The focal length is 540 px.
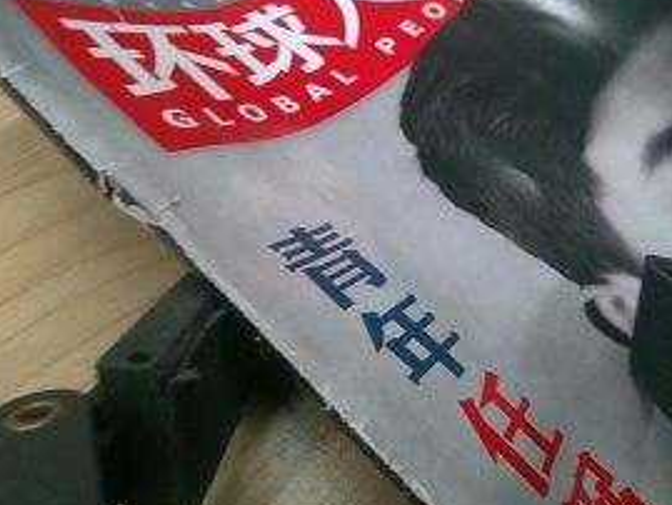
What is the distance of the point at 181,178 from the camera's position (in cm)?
8.5

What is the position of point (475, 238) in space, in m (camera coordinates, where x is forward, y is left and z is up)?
(0.101, -0.027, 0.003)

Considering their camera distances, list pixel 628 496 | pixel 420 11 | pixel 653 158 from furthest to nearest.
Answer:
pixel 420 11, pixel 653 158, pixel 628 496

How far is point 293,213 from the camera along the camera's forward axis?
92 mm

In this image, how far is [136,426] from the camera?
0.063 m

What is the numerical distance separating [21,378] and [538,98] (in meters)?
0.125

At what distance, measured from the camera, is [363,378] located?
72 millimetres

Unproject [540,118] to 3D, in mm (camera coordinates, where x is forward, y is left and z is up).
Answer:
(123, -48, 31)

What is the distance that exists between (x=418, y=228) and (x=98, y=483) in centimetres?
6.7

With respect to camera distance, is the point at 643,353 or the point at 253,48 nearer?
the point at 643,353

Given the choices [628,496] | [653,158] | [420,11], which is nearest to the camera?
[628,496]

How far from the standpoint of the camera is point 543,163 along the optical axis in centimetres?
11.3

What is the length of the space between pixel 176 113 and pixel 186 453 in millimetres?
56

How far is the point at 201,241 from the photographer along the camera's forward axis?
0.079m

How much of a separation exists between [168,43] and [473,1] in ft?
0.292

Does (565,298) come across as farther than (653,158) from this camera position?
No

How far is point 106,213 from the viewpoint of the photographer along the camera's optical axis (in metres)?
0.123

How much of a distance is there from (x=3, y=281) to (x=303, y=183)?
66mm

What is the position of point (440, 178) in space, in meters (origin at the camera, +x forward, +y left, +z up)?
(0.109, -0.022, 0.015)

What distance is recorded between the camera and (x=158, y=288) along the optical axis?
0.373 ft

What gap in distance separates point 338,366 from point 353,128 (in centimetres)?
6.0

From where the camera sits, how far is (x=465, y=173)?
4.35 inches
